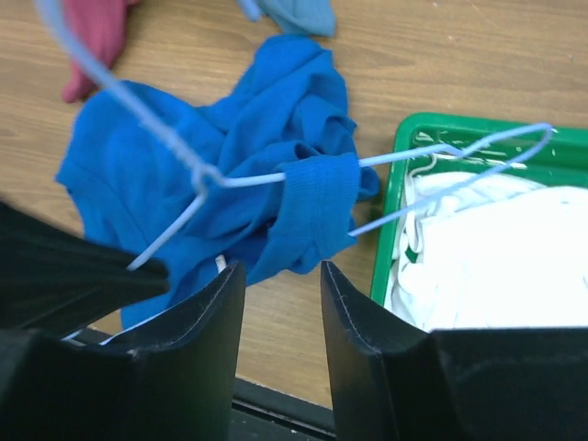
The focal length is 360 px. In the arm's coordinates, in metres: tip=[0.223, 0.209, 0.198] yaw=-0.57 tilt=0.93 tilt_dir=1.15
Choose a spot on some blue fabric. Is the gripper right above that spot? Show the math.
Blue fabric: pixel (305, 17)
Going straight down, the gripper lands at: (314, 257)
Gap right in the image ≈ -0.015 m
Gap up in the image ≈ 0.211 m
Image right, in the arm's axes = (cos(yaw), sin(yaw)) = (cos(-0.57), sin(-0.57)) = (0.842, -0.540)
Image up, in the arm's axes = (-sin(yaw), cos(yaw)) = (0.540, 0.842)
Move = gap right * image right + gap up * image up = -0.015 * (0.842, -0.540) + 0.211 * (0.540, 0.842) = (0.101, 0.186) m
Target = tip + move = (0.223, 0.209) + (0.101, 0.186) = (0.324, 0.395) m
Distance to move = sqrt(0.101^2 + 0.186^2) = 0.212 m
Lined up (within 0.02 m)? 0.212 >= 0.02, so no
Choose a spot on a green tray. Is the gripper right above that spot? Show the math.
Green tray: pixel (560, 164)
Going straight down, the gripper lands at: (314, 257)
Gap right in the image ≈ 0.190 m
Gap up in the image ≈ 0.071 m
Image right, in the arm's axes = (cos(yaw), sin(yaw)) = (cos(-0.57), sin(-0.57)) = (0.842, -0.540)
Image up, in the arm's axes = (-sin(yaw), cos(yaw)) = (0.540, 0.842)
Move = gap right * image right + gap up * image up = 0.190 * (0.842, -0.540) + 0.071 * (0.540, 0.842) = (0.198, -0.043) m
Target = tip + move = (0.223, 0.209) + (0.198, -0.043) = (0.421, 0.166) m
Distance to move = sqrt(0.198^2 + (-0.043)^2) = 0.203 m
Lined up (within 0.02 m)? 0.203 >= 0.02, so no
